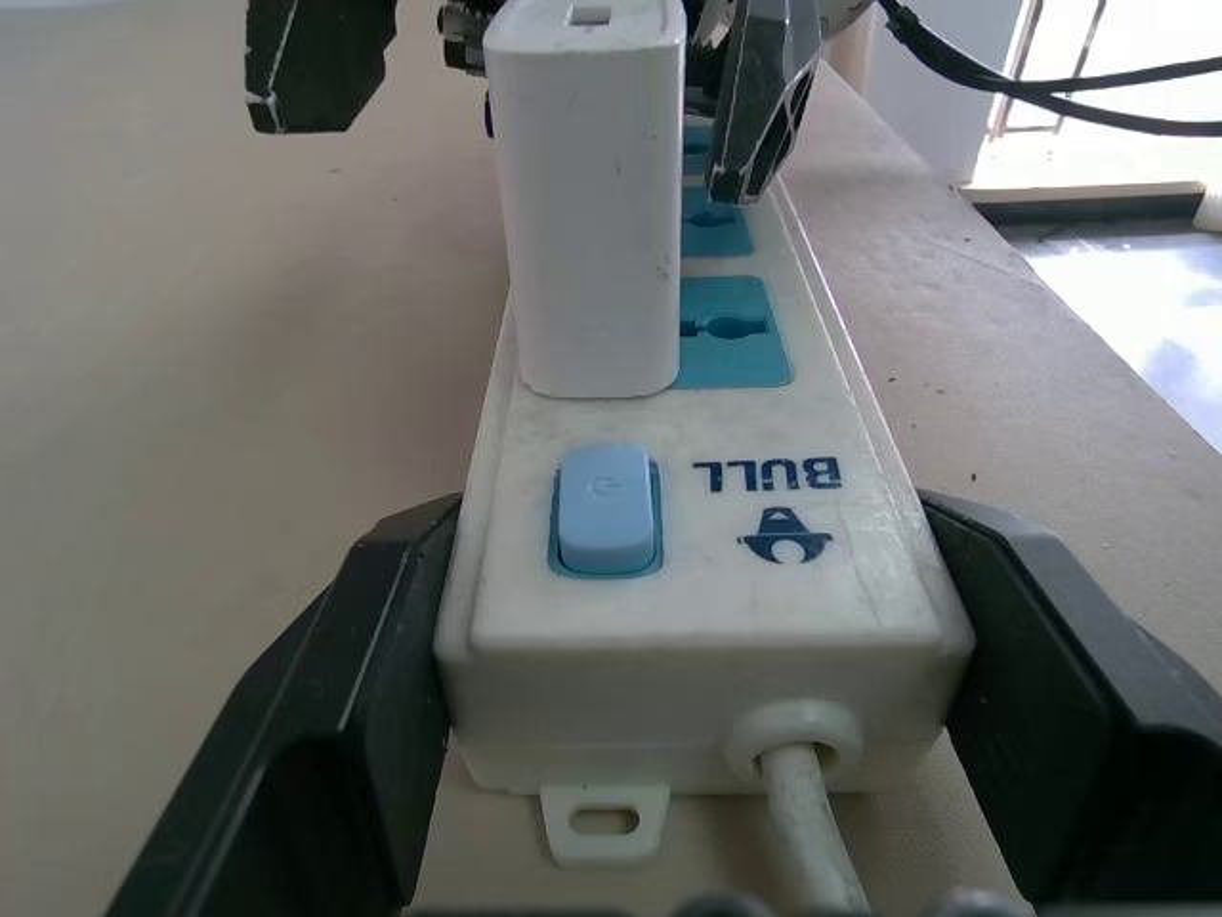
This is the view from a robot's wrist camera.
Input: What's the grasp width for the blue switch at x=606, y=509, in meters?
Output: 0.012 m
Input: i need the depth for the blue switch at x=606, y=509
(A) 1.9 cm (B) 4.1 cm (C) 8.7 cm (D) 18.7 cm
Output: (C) 8.7 cm
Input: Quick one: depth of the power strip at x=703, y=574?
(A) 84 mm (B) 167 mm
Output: (A) 84 mm
